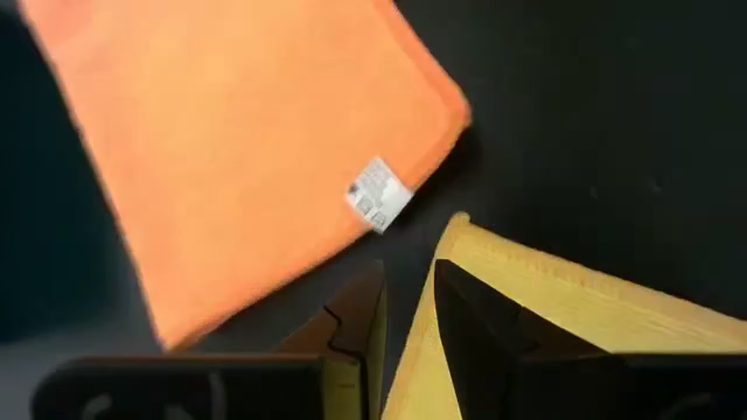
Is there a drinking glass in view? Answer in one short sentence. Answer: No, there is no drinking glass in view.
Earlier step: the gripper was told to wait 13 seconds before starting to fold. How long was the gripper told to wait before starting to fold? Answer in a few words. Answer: 13 seconds
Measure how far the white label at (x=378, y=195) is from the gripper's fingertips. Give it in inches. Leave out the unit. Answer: 1.5
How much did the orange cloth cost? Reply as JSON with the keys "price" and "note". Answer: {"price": null, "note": "The photo can't show what the cloth cost."}
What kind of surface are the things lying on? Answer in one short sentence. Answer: They are lying on a dark, nearly black surface.
